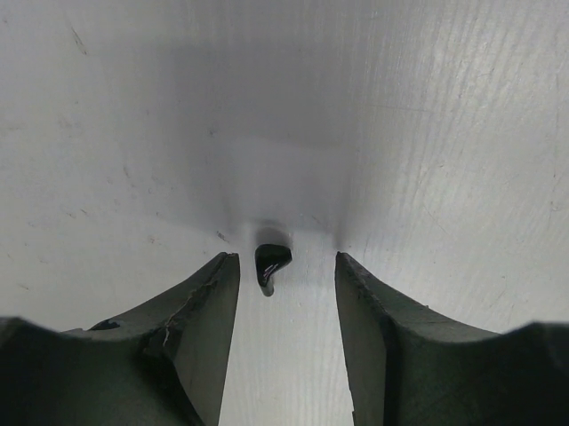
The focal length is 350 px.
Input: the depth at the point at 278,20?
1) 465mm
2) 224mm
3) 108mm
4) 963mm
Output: 3
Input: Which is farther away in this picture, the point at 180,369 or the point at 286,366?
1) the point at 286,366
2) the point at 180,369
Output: 1
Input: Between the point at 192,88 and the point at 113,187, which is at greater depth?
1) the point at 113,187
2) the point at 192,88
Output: 1
